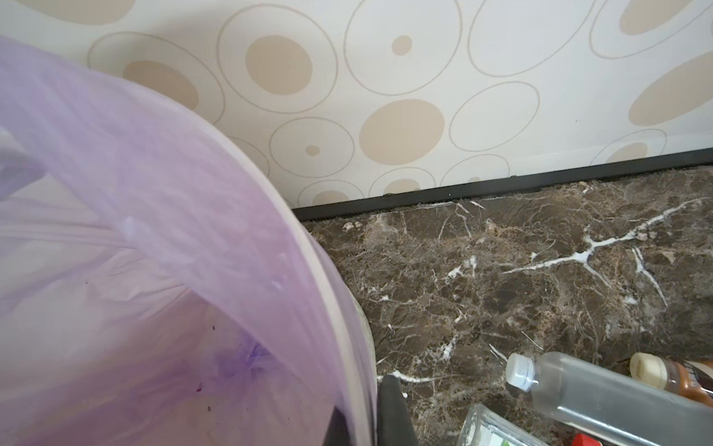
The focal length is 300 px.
> Need to know if point column 319, row 155 is further from the camera than point column 600, row 396. Format: JSON
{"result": true}
> Need to know if point column 634, row 269 is further from the camera than point column 700, row 42. Format: JSON
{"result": true}
> Need to know if point column 478, row 128 is further from the camera than point column 574, row 55. Format: JSON
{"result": true}
